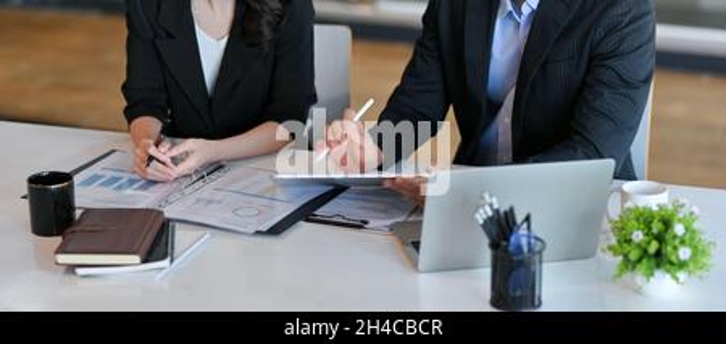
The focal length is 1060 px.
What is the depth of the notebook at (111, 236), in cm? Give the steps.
Endpoints: (62, 235), (158, 235)
Actual span ~ 15.9 cm
Span in the image = 158 - 62 = 96 px
Distance from the camera = focal length * actual span / span in the image = 1060 * 15.9 / 96 = 175.6 cm
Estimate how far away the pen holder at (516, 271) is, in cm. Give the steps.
Endpoints: (534, 236), (534, 309)
Actual span ~ 10.7 cm
Span in the image = 309 - 236 = 73 px
Distance from the camera = focal length * actual span / span in the image = 1060 * 10.7 / 73 = 155.4 cm
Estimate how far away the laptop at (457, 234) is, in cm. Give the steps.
Endpoints: (398, 227), (607, 210)
Actual span ~ 32.7 cm
Span in the image = sqrt((607 - 398)**2 + (227 - 210)**2) = 210 px
Distance from the camera = focal length * actual span / span in the image = 1060 * 32.7 / 210 = 165.1 cm
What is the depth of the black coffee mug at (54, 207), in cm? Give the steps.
Endpoints: (50, 170), (50, 236)
Actual span ~ 11.5 cm
Span in the image = 236 - 170 = 66 px
Distance from the camera = focal length * actual span / span in the image = 1060 * 11.5 / 66 = 184.7 cm
